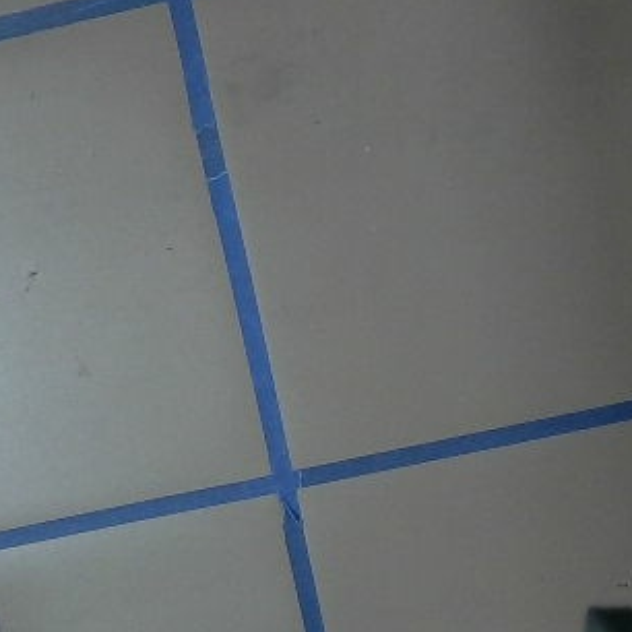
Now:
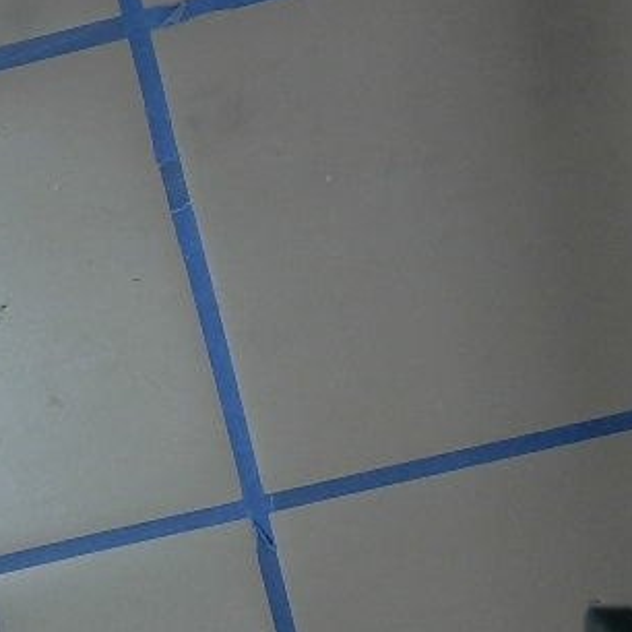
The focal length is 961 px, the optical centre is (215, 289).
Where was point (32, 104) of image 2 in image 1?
[68, 67]
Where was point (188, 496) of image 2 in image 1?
[216, 471]
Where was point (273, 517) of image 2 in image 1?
[302, 493]
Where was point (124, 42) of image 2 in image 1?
[163, 5]
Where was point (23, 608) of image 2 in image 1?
[44, 580]
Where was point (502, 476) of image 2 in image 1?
[534, 457]
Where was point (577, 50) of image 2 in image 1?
[625, 23]
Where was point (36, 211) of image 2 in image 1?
[69, 177]
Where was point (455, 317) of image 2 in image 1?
[492, 293]
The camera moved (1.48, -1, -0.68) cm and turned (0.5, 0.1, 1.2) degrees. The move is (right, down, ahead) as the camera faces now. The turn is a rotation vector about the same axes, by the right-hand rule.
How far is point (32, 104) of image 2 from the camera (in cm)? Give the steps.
Same point in image 1: (68, 67)
Lens distortion: small
Without the rotation = (68, 67) rotated by (-0.5, -0.1, -1.2) degrees = (62, 79)
Parallax in x = 62 − 32 = 30 px
Pixels from centre = 62 − 215 = -153 px
Depth = (focal length × move right − pixels from centre × move ahead) ÷ parallax = (961 × 1.48 − (-153) × (-0.68)) ÷ 30 = (1422.28 − 104.04) ÷ 30 = 1318.24 ÷ 30 = 43.9 cm
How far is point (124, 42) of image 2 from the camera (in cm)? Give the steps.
Same point in image 1: (163, 5)
Lens distortion: small
Without the rotation = (163, 5) rotated by (-0.5, -0.1, -1.2) degrees = (156, 15)
Parallax in x = 156 − 124 = 32 px
Pixels from centre = 156 − 215 = -59 px
Depth = (focal length × move right − pixels from centre × move ahead) ÷ parallax = (961 × 1.48 − (-59) × (-0.68)) ÷ 32 = (1422.28 − 40.12) ÷ 32 = 1382.16 ÷ 32 = 43.2 cm
